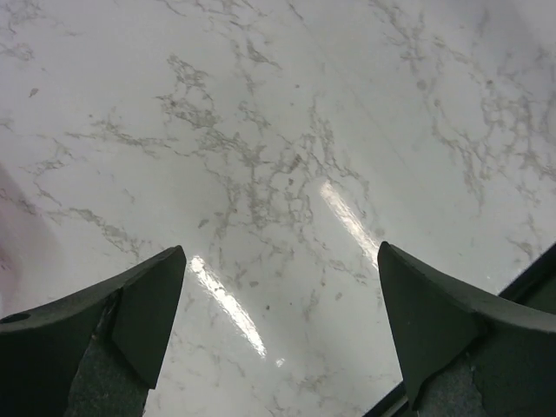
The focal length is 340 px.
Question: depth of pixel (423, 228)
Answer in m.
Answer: 0.430 m

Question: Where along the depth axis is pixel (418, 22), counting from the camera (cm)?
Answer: 42.8 cm

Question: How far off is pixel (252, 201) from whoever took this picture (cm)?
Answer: 39.8 cm

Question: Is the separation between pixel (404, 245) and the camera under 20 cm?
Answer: no

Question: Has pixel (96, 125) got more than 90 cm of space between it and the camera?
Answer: no

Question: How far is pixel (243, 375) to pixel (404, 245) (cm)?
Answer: 25.0 cm

